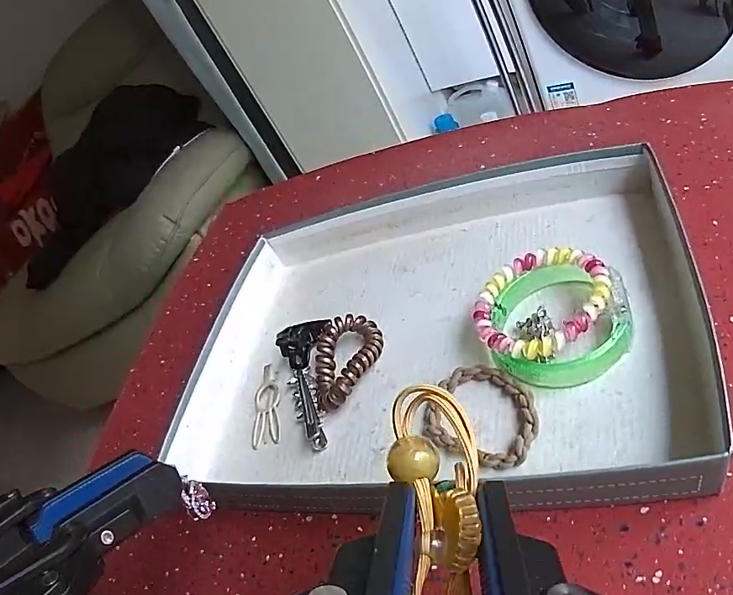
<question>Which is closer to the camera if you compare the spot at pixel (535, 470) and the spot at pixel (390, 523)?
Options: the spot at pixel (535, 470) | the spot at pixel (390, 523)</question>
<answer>the spot at pixel (390, 523)</answer>
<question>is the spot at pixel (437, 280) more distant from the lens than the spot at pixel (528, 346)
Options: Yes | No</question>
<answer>Yes</answer>
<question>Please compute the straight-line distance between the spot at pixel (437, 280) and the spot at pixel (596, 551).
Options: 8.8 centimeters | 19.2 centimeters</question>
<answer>19.2 centimeters</answer>
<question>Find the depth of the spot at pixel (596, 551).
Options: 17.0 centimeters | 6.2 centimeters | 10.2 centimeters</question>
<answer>17.0 centimeters</answer>
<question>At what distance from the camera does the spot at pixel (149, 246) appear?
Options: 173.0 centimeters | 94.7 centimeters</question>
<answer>94.7 centimeters</answer>
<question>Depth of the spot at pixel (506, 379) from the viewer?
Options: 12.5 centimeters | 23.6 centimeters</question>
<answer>23.6 centimeters</answer>
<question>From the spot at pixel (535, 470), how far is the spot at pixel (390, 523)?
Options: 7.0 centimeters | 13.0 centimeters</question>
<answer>13.0 centimeters</answer>
